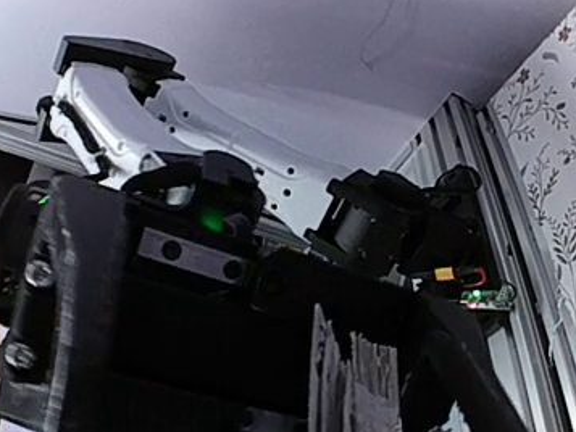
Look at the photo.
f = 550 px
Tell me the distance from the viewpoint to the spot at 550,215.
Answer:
Approx. 41.8 cm.
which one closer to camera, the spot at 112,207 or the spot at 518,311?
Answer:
The spot at 112,207.
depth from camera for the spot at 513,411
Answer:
Approx. 11.4 cm.
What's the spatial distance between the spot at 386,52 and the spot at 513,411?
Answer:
Approx. 54.6 cm.
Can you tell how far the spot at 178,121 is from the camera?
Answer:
Approx. 45.6 cm.
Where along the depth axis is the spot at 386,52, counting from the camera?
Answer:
Approx. 60.5 cm.
